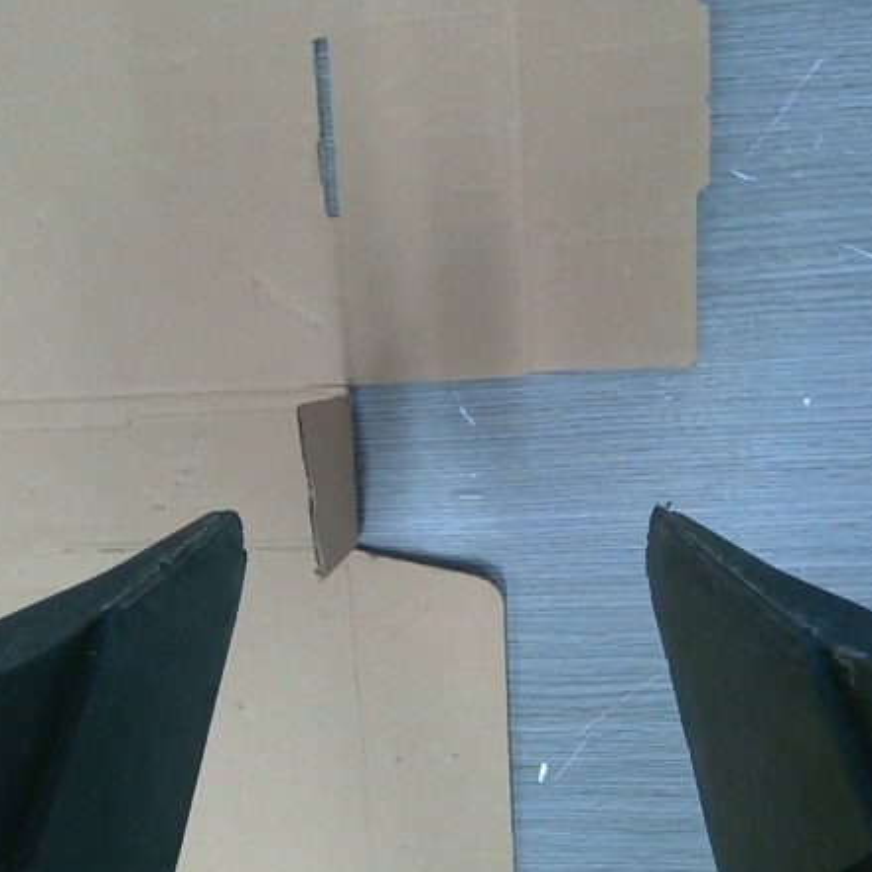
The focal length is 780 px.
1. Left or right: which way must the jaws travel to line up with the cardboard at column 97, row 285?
Left.
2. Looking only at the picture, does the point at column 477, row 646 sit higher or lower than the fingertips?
Lower.
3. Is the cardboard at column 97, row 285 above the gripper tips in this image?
Yes.
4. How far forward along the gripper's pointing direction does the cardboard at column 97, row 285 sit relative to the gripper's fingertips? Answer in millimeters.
About 142 mm.
